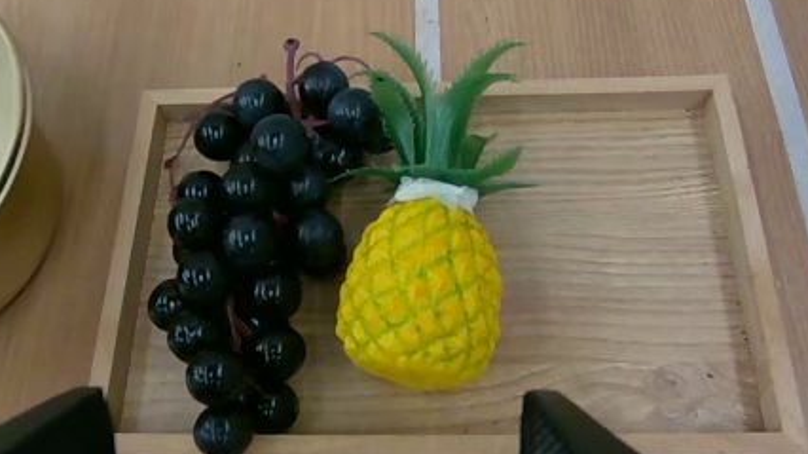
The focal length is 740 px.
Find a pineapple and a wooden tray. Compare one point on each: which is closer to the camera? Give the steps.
Pineapple: pixel (418, 323), depth ≈ 23.7 cm
Wooden tray: pixel (642, 301), depth ≈ 29.5 cm
Comparison: 23.7 < 29.5
Answer: pineapple
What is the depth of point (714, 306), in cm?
29.1
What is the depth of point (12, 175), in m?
0.266
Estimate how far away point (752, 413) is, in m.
0.273
